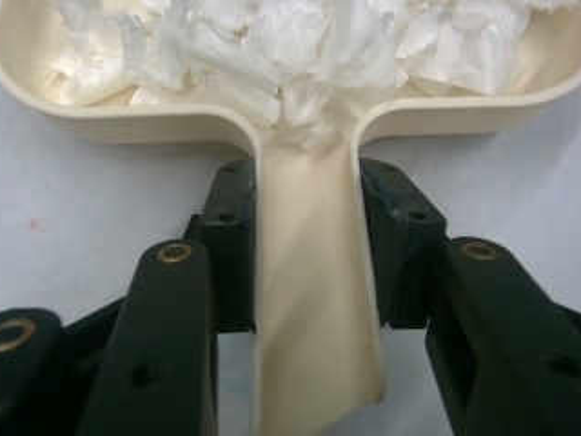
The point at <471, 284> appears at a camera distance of 6.2 cm.
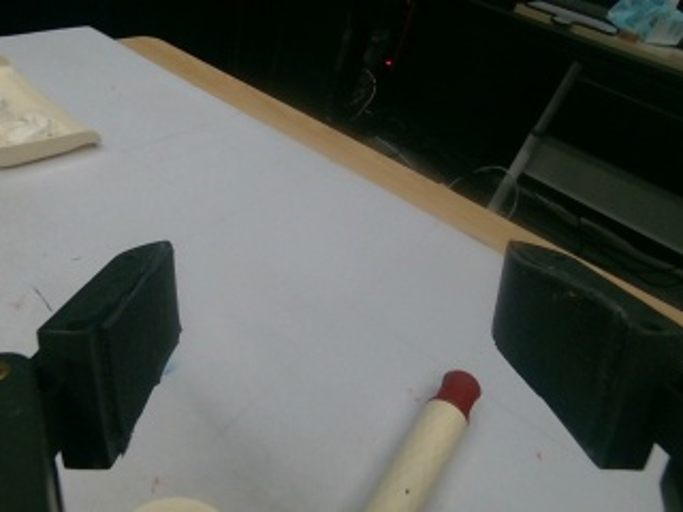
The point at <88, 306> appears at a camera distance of 6.9 cm.
